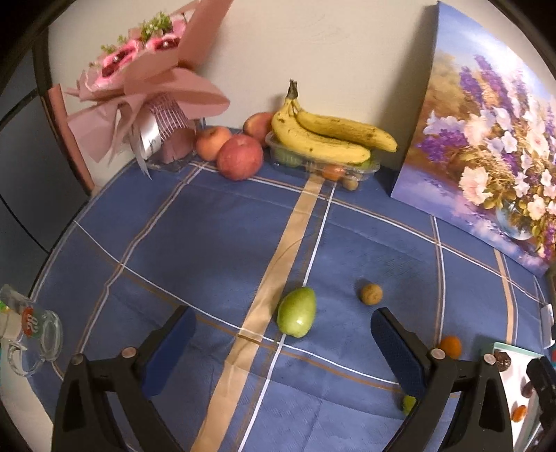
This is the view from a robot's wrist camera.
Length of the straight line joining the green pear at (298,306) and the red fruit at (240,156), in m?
0.233 m.

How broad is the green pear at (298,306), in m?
0.036 m.

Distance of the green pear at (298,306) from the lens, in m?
0.194 m.

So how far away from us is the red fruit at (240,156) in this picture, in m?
0.300 m.

